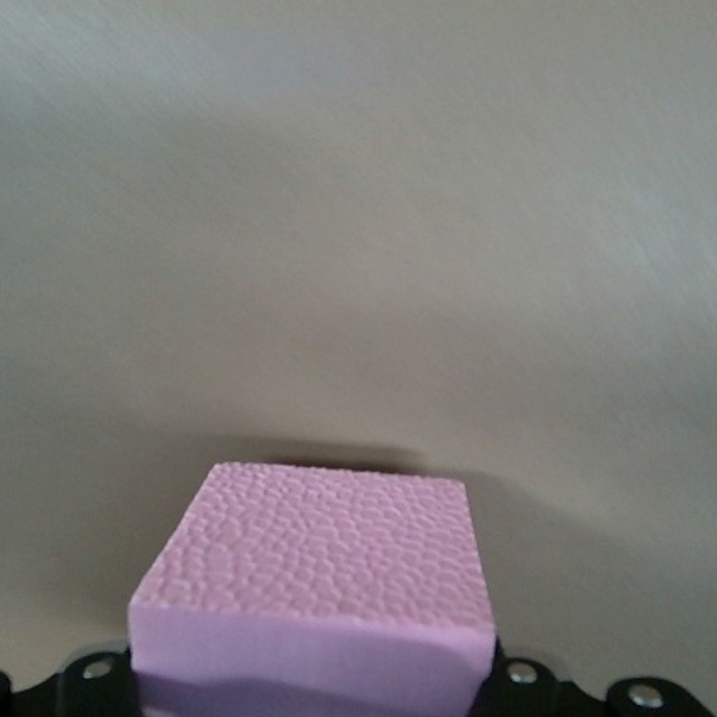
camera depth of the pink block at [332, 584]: 4.5 inches
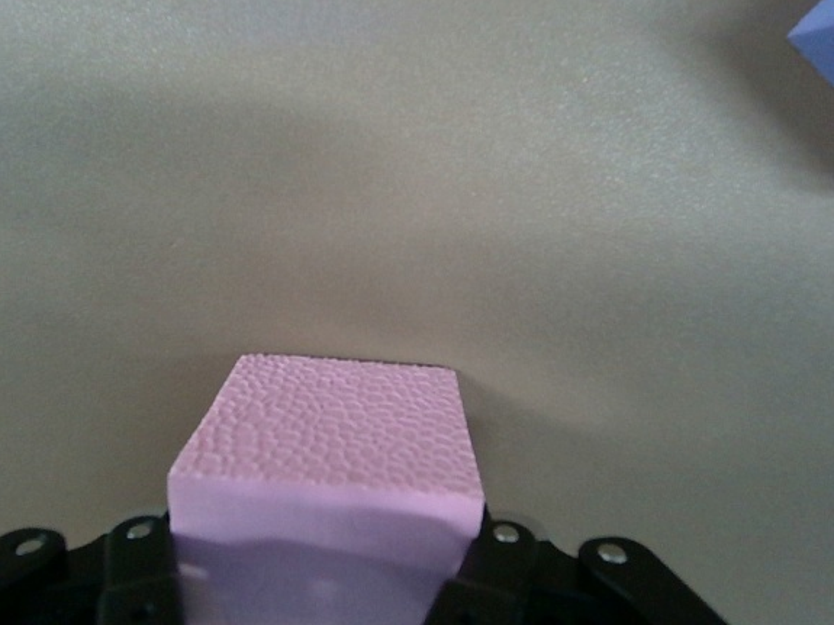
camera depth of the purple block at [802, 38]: 5.2 inches
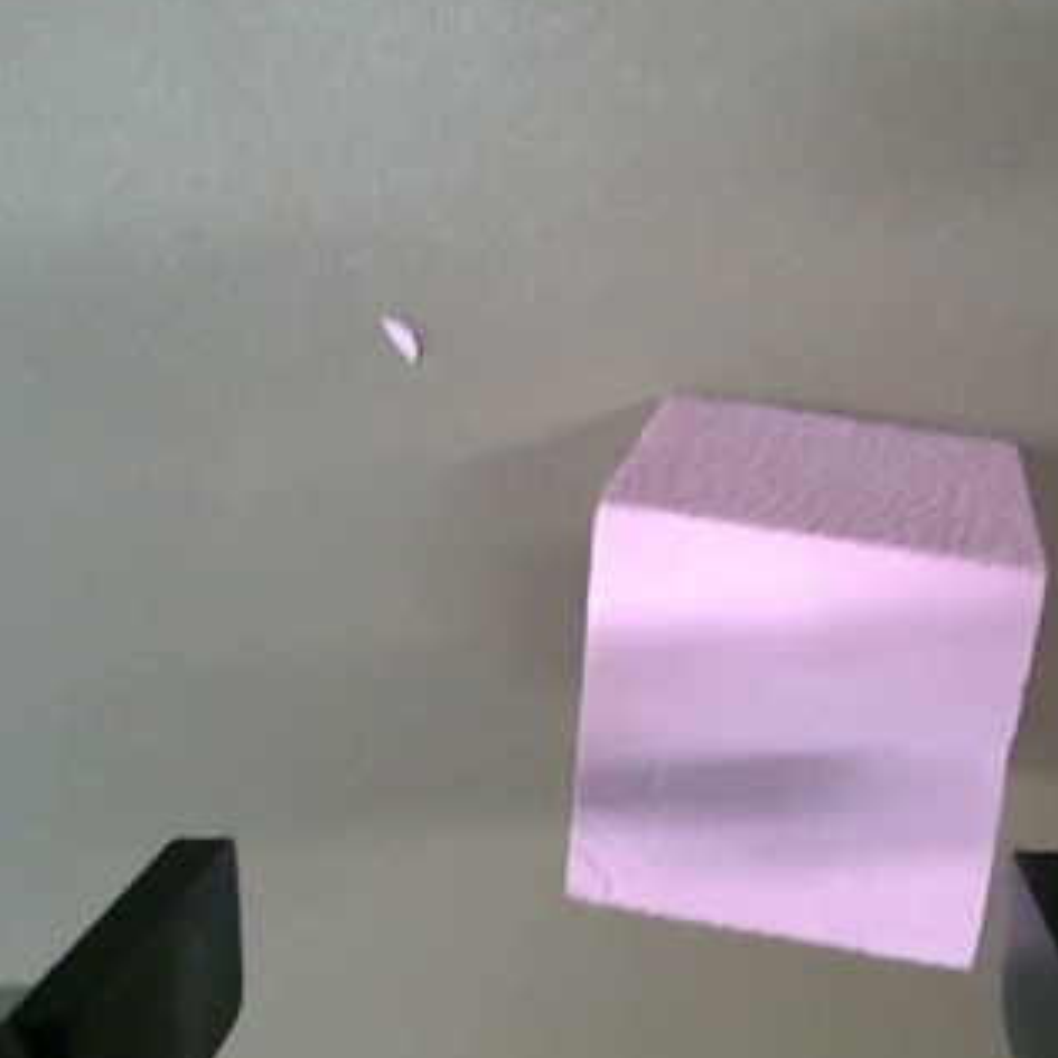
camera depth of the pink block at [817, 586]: 6.8 inches
